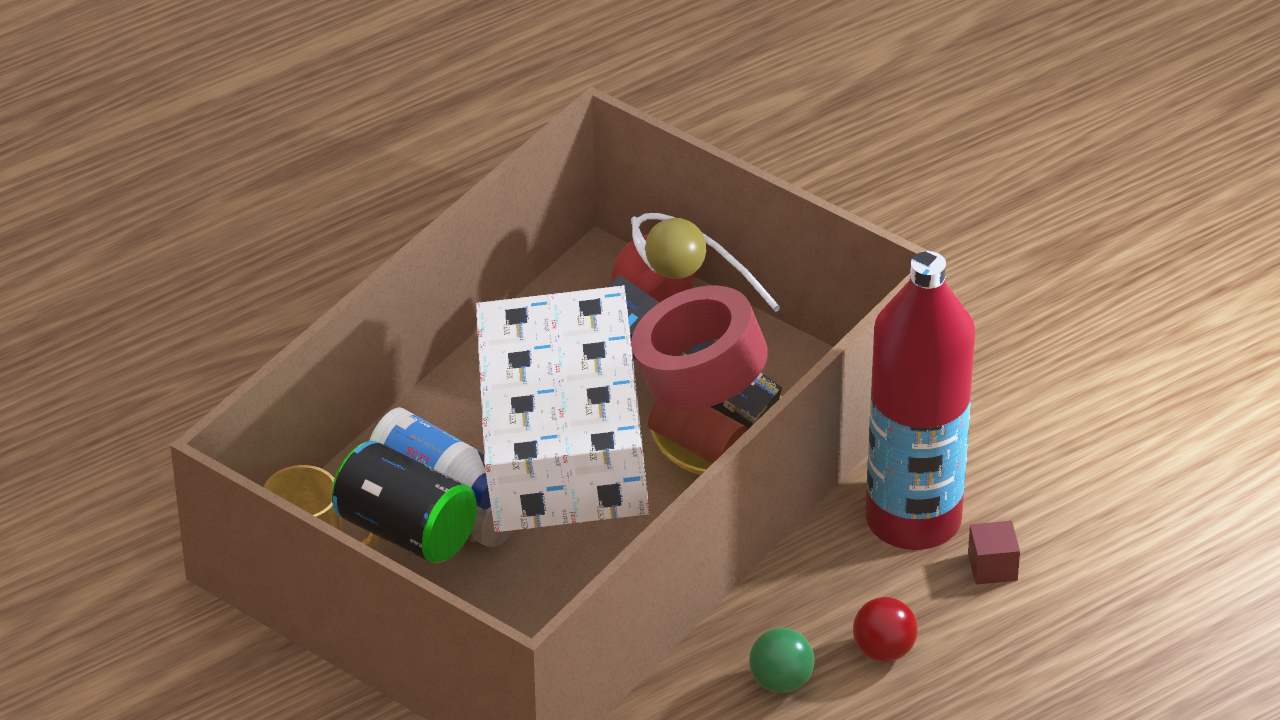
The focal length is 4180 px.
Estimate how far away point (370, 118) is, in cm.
419.6
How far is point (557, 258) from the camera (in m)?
4.039
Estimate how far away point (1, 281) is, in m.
4.026
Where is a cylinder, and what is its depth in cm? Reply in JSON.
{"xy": [696, 429], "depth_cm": 378.2}
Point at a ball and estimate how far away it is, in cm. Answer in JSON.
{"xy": [781, 660], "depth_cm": 360.3}
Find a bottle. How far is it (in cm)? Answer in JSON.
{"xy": [919, 411], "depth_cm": 364.3}
